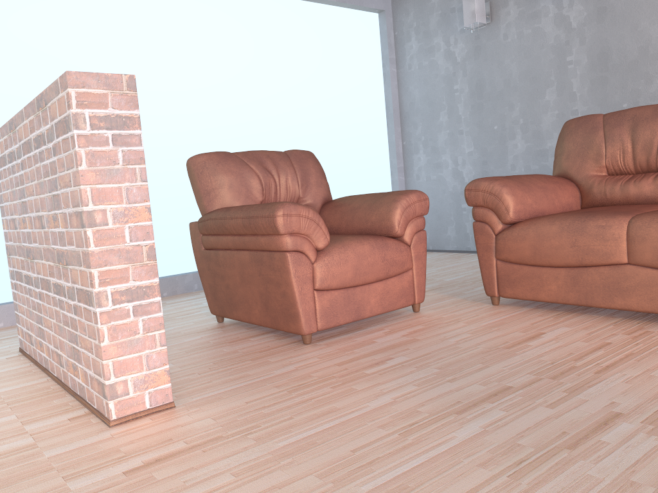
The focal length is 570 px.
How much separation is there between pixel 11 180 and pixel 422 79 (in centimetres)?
384

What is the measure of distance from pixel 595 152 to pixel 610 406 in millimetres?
1923

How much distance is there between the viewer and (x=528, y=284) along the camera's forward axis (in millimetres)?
2716

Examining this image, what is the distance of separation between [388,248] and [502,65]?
2674 mm

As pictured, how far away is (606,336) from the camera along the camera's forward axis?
2.20m

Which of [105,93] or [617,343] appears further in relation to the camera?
[617,343]

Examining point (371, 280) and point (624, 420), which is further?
point (371, 280)

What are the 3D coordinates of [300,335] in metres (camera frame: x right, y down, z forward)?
(-0.13, 0.41, 2.65)

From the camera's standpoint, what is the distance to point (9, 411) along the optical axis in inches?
76.7

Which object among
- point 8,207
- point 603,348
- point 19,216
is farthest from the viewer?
point 8,207

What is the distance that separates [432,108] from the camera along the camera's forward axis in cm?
526

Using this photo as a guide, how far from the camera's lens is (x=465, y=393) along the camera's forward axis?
1739 mm

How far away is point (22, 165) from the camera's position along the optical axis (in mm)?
2247

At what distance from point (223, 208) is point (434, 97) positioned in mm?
3129

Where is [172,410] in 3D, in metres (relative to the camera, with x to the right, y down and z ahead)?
(-0.50, 0.52, 1.82)

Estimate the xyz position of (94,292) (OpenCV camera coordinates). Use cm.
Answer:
(-69, 14, 169)

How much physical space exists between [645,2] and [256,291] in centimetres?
323

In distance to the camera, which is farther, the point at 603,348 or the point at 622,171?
the point at 622,171

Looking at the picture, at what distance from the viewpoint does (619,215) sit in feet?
7.89

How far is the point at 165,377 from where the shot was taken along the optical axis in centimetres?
183

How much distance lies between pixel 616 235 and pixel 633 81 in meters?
2.05

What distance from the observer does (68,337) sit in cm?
201

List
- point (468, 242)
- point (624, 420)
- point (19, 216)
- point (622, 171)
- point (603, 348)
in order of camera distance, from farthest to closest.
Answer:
point (468, 242), point (622, 171), point (19, 216), point (603, 348), point (624, 420)
